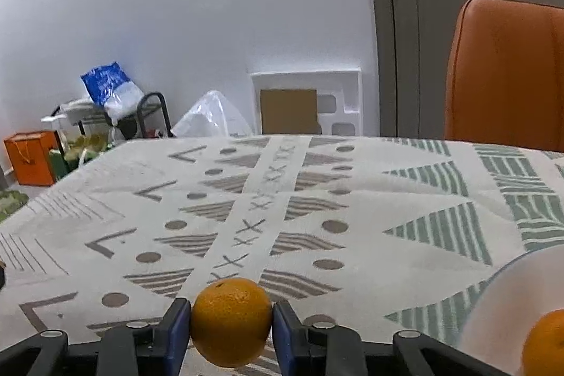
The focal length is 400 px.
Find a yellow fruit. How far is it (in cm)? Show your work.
Pixel: (232, 311)
Edge pixels: (230, 279), (230, 367)
Size in the image = 367 - 279 = 88 px
Real size ≈ 3.0 cm
Depth = focal length * real size / size in the image = 400 * 3.0 / 88 = 13.6 cm
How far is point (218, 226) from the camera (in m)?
0.306
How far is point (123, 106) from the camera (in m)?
1.744
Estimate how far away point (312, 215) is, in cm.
29.3
